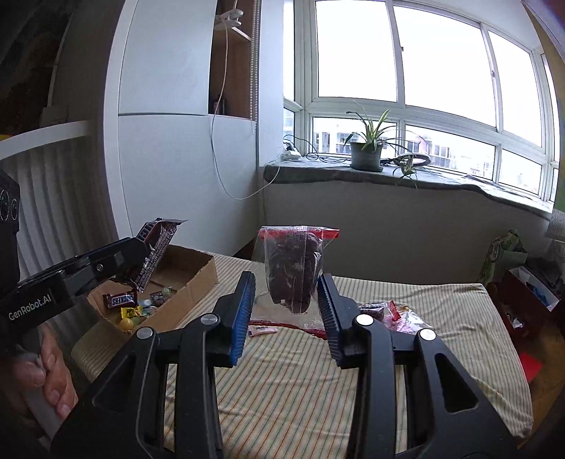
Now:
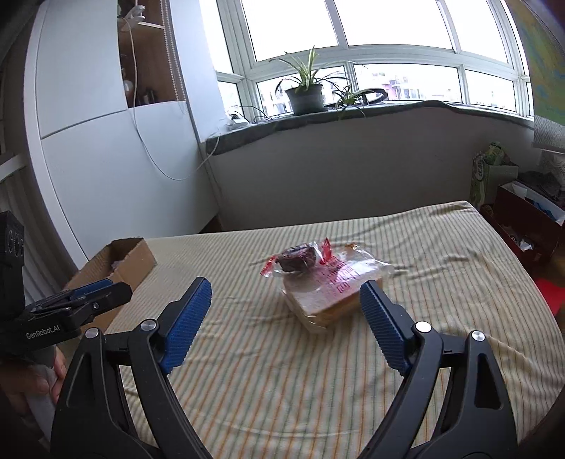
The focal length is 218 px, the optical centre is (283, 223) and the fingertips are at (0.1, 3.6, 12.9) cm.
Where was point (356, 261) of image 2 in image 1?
[411, 322]
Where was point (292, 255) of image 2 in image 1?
[373, 311]
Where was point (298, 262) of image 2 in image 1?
[375, 317]
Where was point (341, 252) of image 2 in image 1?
[401, 312]
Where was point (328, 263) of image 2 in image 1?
[397, 321]
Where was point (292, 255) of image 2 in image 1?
[372, 310]
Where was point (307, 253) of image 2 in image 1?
[382, 311]
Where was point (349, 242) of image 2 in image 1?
[398, 303]
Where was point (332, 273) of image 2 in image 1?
[394, 326]
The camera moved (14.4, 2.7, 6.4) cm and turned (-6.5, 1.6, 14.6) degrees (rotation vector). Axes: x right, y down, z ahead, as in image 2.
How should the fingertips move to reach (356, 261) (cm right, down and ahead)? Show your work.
Same point in image 1: (411, 322)
Lens distortion: too large to triangulate
Depth ≈ 23.6 cm
Right of the camera ≈ 8.3 cm
Down from the camera ≈ 4.4 cm
Offset = (right, down, depth) − fingertips = (8.3, 4.4, 23.6) − (0.1, 3.6, 12.9) = (8.2, 0.8, 10.7) cm
Is that point where the fingertips would close? no
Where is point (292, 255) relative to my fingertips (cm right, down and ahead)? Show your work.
Same point in image 1: (373, 311)
Lens distortion: too large to triangulate
Depth ≈ 24.9 cm
Right of the camera = (x − centre x) × depth ÷ focal length = (292 − 283) × 24.9 ÷ 218 = 1.0 cm
Down from the camera = (y − centre y) × depth ÷ focal length = (255 − 223) × 24.9 ÷ 218 = 3.7 cm
Offset = (right, down, depth) − fingertips = (1.0, 3.7, 24.9) − (0.1, 3.6, 12.9) = (0.9, 0.1, 12.0) cm
Is that point where the fingertips would close? no
